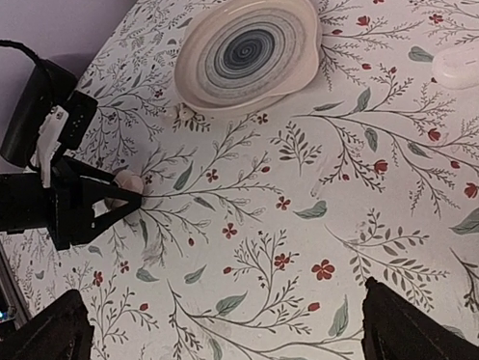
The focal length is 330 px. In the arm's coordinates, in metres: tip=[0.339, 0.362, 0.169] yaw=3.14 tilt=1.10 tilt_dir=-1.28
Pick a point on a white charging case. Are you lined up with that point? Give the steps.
White charging case: pixel (471, 65)
Going straight down, the gripper lands at: (334, 314)
Offset right in the picture ≈ 0.160 m
Offset up in the picture ≈ 0.156 m
Picture right, in the arm's axes = (cos(yaw), sin(yaw)) = (cos(3.14), sin(3.14)) = (-1.000, 0.002)
Picture up, in the arm's axes = (-sin(yaw), cos(yaw)) = (-0.002, -1.000)
Move = offset right · picture right + offset up · picture up = 0.160 · (-1.000, 0.002) + 0.156 · (-0.002, -1.000) = (-0.160, -0.156) m
Target = tip + move = (0.339, 0.362) + (-0.160, -0.156) = (0.179, 0.206) m
Distance to move = √((-0.160)² + (-0.156)²) = 0.223 m
Lined up (within 0.02 m)? 0.223 ≥ 0.02, so no
